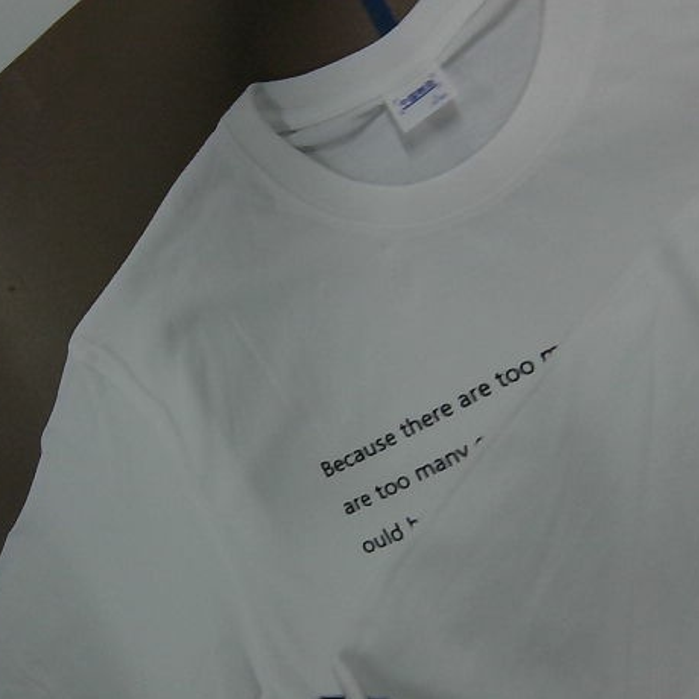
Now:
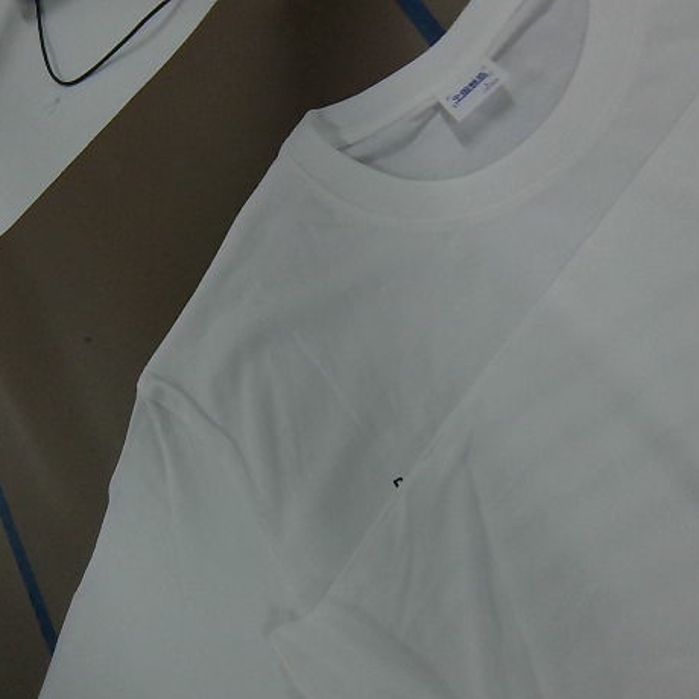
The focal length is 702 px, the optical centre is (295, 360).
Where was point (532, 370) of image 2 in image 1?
[449, 382]
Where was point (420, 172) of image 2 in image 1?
[362, 173]
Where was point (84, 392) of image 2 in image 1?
[11, 344]
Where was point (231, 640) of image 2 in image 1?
[164, 583]
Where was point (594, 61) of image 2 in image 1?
[541, 89]
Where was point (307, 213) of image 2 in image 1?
[246, 196]
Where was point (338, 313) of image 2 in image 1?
[273, 302]
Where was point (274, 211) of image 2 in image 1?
[212, 188]
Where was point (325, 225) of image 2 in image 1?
[264, 211]
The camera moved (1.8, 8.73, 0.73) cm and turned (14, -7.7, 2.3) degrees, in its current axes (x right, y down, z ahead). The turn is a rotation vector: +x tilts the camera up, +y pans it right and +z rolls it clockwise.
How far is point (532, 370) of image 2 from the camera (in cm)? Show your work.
Match in image 1: (449, 382)
Lens distortion: small
Without the rotation = (449, 382) rotated by (-14, 7.7, -2.3) degrees = (565, 555)
Parallax in y = 555 - 370 = 185 px
Pixels from centre = 555 - 360 = 195 px
Depth = (focal length · move down - pixels from centre · move ahead) / parallax = (702 · 8.73 - 195 · 0.73) / 185 = (6128.46 - 142.35) / 185 = 5986.11 / 185 = 32.4 cm
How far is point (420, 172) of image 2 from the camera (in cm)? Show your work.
Match in image 1: (362, 173)
Lens distortion: small
Without the rotation = (362, 173) rotated by (-14, 7.7, -2.3) degrees = (451, 343)
Parallax in y = 343 - 172 = 171 px
Pixels from centre = 343 - 360 = -17 px
Depth = (focal length · move down - pixels from centre · move ahead) / parallax = (702 · 8.73 - (-17) · 0.73) / 171 = (6128.46 - (-12.41)) / 171 = 6140.87 / 171 = 35.9 cm
